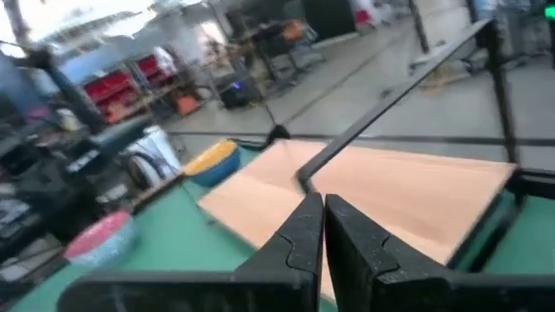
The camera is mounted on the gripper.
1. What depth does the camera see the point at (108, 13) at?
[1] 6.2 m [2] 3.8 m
[2]
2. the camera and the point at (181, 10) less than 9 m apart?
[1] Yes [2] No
[1]
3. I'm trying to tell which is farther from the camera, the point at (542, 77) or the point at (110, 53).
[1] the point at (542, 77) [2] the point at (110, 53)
[2]
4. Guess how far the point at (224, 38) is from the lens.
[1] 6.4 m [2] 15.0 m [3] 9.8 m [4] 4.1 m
[4]
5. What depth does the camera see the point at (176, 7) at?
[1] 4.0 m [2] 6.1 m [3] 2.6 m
[1]
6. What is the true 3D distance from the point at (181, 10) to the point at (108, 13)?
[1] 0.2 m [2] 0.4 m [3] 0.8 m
[3]
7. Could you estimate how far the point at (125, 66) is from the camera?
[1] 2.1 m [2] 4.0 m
[2]
